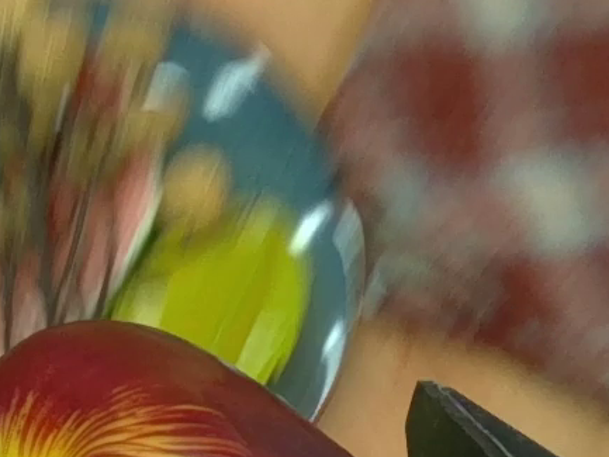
What's the depth of the point at <42, 106> in this frame?
[1] 7 inches
[2] 13 inches
Answer:
[2] 13 inches
What's the depth of the point at <17, 412> in this frame?
[1] 7 inches
[2] 4 inches
[3] 12 inches
[4] 20 inches
Answer:
[2] 4 inches
What's the depth of the point at <405, 385> in this frame?
[1] 15 inches
[2] 5 inches
[3] 8 inches
[4] 28 inches
Answer:
[1] 15 inches
What's the depth of the point at <183, 326> in this frame?
[1] 6 inches
[2] 25 inches
[3] 51 inches
[4] 12 inches
Answer:
[4] 12 inches
What's the depth of the point at <58, 425> in this frame?
[1] 6 inches
[2] 4 inches
Answer:
[2] 4 inches
What's the depth of the point at <402, 193> in this frame?
[1] 23 inches
[2] 64 inches
[3] 38 inches
[4] 13 inches
Answer:
[4] 13 inches
Using depth, how far is the point at <405, 385> from the point at <97, 359>?
[1] 5 inches
[2] 11 inches
[3] 2 inches
[4] 1 inch
Answer:
[2] 11 inches
In this image, is the point at <97, 359> over 7 inches away from the camera?
[1] No
[2] Yes
Answer:
[1] No
